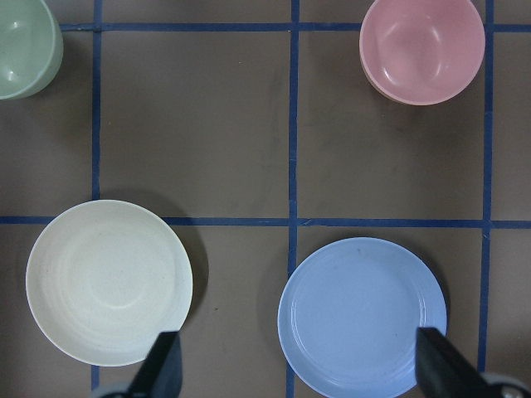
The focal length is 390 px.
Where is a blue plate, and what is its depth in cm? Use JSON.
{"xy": [361, 316], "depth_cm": 48.0}
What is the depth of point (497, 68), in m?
0.47
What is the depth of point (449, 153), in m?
0.48
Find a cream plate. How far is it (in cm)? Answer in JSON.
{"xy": [109, 282], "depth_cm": 47.7}
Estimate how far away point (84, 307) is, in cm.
47.7
